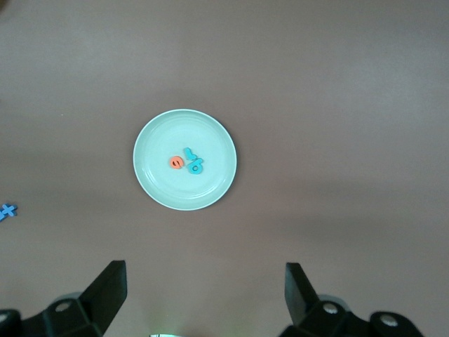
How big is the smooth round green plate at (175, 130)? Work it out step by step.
Actual size ≈ 19.7 cm
Edge pixels: (148, 123), (221, 196)
Apparent size = sqrt((221 - 148)^2 + (196 - 123)^2) = 103 px
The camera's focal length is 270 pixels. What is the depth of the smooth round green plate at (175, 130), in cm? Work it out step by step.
Distance = focal length * actual size / apparent size = 270 * 19.7 / 103 = 51.6 cm
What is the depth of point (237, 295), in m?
0.61
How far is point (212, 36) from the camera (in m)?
0.49
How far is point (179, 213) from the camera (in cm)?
57.1
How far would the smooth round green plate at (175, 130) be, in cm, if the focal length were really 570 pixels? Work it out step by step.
Distance = focal length * actual size / apparent size = 570 * 19.7 / 103 = 109.0 cm
